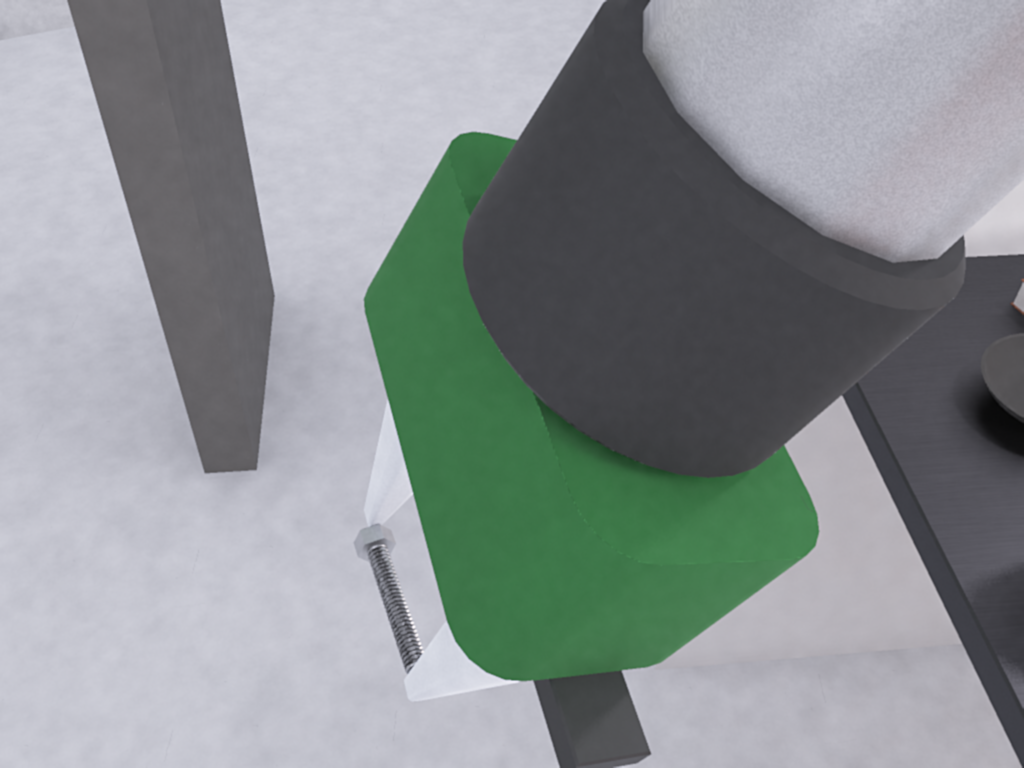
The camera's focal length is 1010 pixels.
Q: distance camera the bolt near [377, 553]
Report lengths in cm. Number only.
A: 26.9
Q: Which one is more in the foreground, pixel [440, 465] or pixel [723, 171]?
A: pixel [723, 171]
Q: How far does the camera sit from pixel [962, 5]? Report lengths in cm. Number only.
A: 11.4
